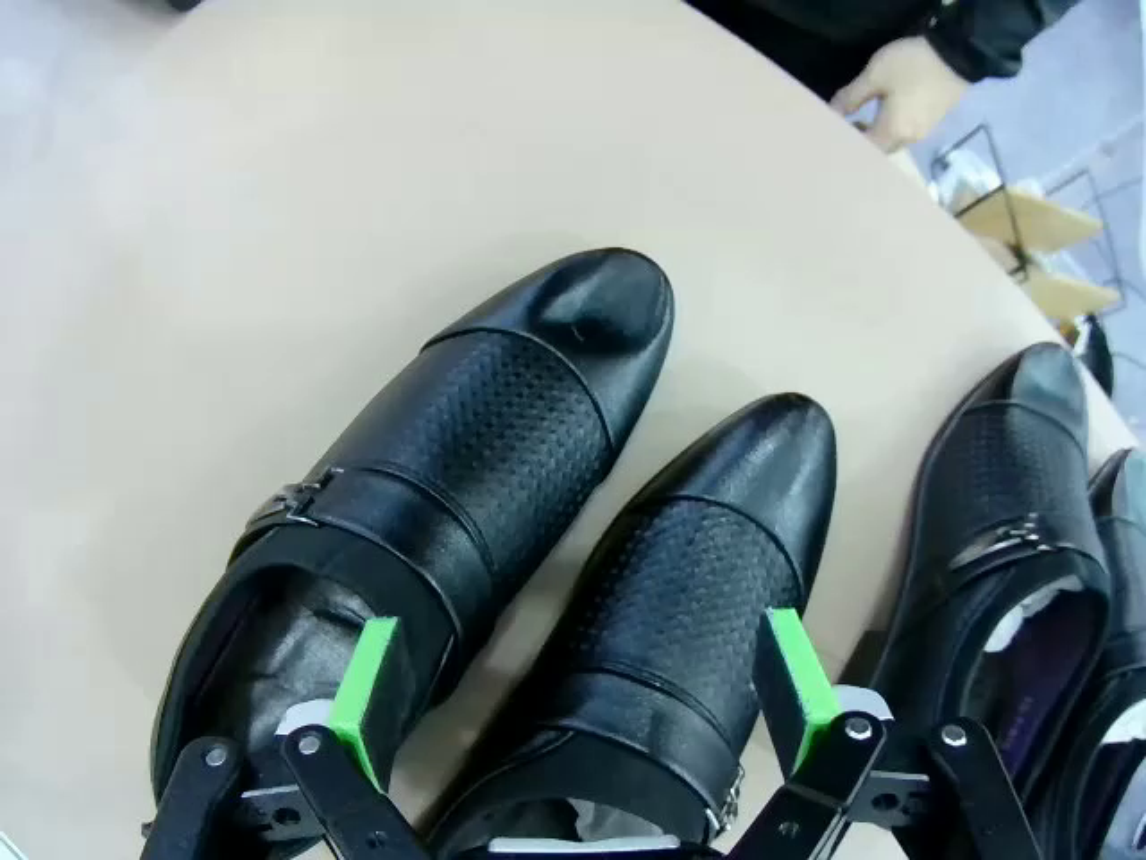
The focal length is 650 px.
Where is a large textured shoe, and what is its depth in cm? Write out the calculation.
Pixel: (468, 466)
Opposite edges: (316, 465), (505, 601)
Apparent span = √((505 - 316)² + (601 - 465)²) = 233 px
Actual span ≈ 7.3 cm
Distance = focal length · actual span / apparent span = 650 · 7.3 / 233 = 20.4 cm
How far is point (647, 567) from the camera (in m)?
0.217
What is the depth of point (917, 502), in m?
0.284
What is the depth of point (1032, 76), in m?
1.518
